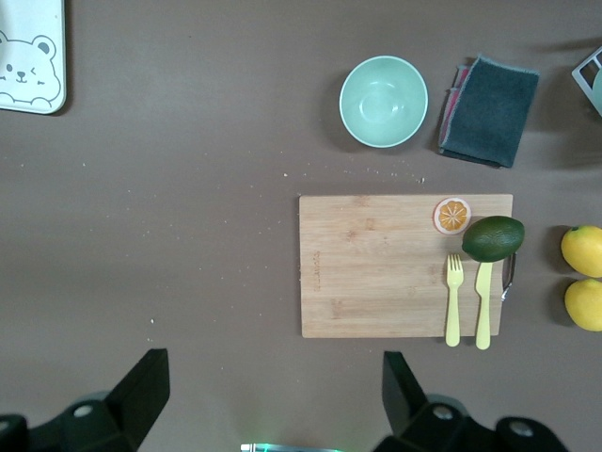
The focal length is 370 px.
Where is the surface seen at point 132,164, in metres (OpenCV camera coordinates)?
(-0.270, -0.100, 0.572)

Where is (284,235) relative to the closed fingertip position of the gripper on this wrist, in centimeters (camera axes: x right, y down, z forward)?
(-1.9, -4.6, 42.4)

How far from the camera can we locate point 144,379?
12.6cm

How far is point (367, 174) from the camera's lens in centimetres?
56.4

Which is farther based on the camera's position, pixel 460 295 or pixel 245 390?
pixel 245 390

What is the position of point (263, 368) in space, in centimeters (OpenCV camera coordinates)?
(-6.9, 24.8, 63.8)

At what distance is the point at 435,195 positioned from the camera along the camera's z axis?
0.56 meters

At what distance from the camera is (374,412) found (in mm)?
650

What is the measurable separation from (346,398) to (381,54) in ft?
1.88

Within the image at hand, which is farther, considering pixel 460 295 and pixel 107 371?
pixel 107 371

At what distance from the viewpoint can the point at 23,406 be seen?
66.8 centimetres

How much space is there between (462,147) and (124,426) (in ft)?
1.77

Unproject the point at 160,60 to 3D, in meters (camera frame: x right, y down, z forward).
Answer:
(-0.213, -0.249, 0.540)

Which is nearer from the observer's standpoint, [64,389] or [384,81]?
[384,81]

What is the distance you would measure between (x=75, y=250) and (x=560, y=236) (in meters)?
0.79

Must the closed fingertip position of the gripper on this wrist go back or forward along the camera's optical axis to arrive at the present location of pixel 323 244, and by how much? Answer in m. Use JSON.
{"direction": "forward", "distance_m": 0.412}

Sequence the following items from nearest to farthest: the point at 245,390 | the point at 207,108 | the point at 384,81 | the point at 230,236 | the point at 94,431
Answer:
1. the point at 94,431
2. the point at 384,81
3. the point at 207,108
4. the point at 230,236
5. the point at 245,390

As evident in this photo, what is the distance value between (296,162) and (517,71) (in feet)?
1.13

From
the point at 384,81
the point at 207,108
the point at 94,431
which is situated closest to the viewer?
the point at 94,431

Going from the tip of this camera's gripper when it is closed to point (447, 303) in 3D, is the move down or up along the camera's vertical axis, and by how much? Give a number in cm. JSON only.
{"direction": "down", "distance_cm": 6.4}

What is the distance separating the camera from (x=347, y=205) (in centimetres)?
56.2

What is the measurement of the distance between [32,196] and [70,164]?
0.283 ft

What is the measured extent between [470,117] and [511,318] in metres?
0.34

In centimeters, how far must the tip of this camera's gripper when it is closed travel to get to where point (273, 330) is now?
47.5

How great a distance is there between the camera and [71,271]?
2.004 ft

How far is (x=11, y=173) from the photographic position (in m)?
0.58

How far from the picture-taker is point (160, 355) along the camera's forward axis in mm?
147
